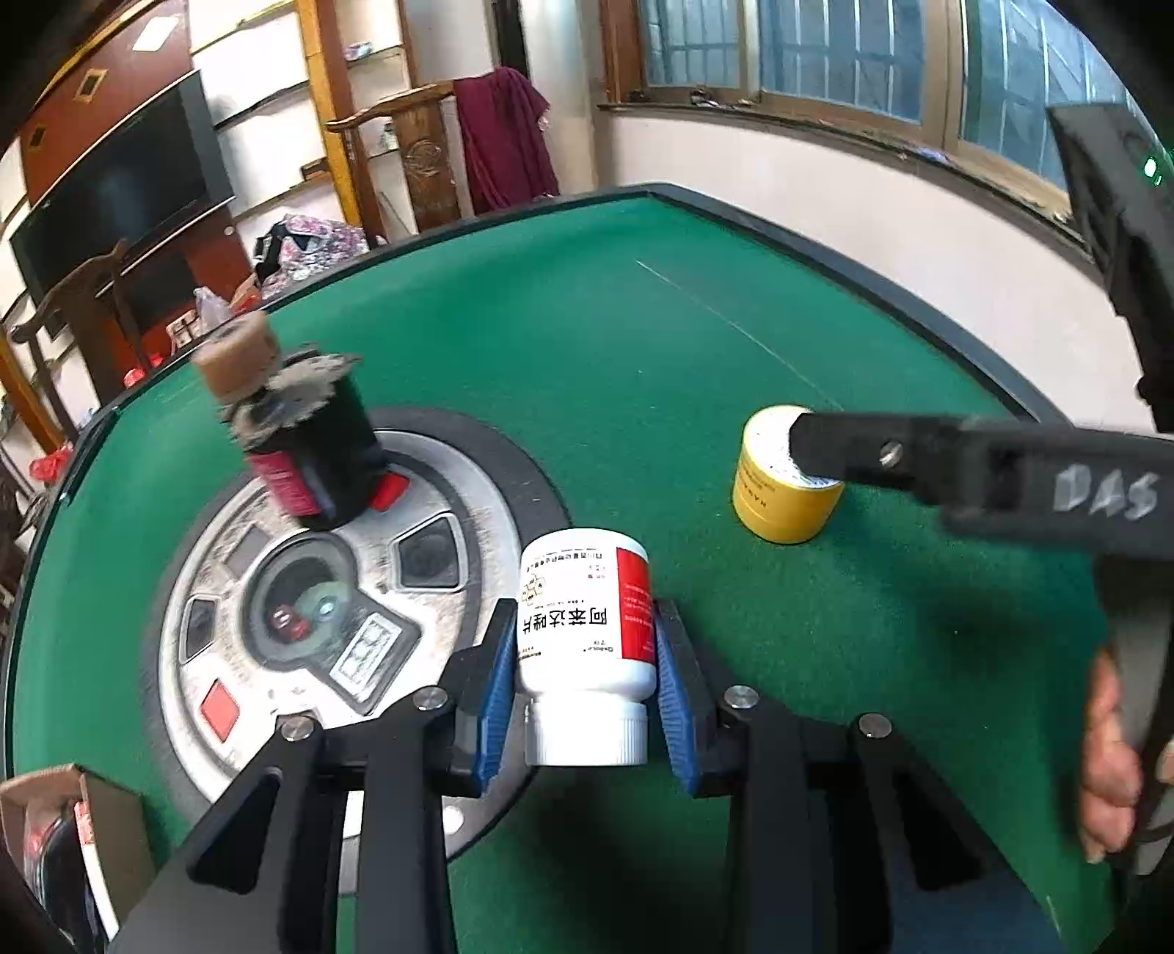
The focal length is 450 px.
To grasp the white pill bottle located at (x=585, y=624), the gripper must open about 3.2 cm.
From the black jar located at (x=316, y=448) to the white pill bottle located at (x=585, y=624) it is 12.2 cm.
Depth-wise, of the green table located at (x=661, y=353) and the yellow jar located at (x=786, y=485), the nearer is the yellow jar.
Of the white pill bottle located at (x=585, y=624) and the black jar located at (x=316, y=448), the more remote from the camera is the black jar.
